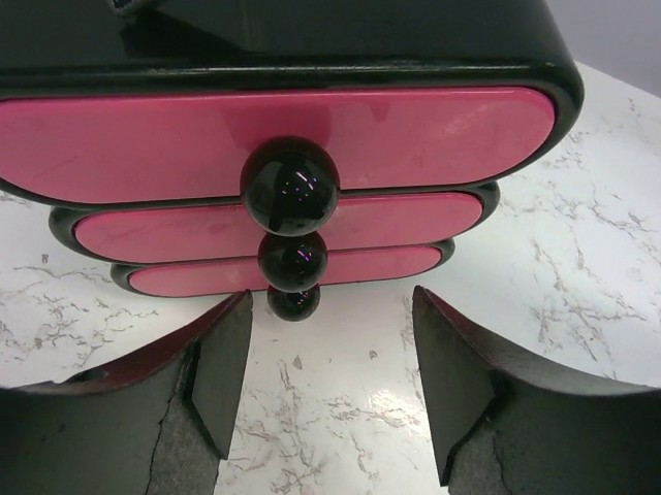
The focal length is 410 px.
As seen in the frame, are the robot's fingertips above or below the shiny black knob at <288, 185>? Below
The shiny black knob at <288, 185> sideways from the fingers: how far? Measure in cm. Left 1.2 cm
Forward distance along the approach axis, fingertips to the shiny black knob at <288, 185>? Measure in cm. Roughly 0.8 cm
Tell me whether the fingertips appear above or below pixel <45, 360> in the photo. Above
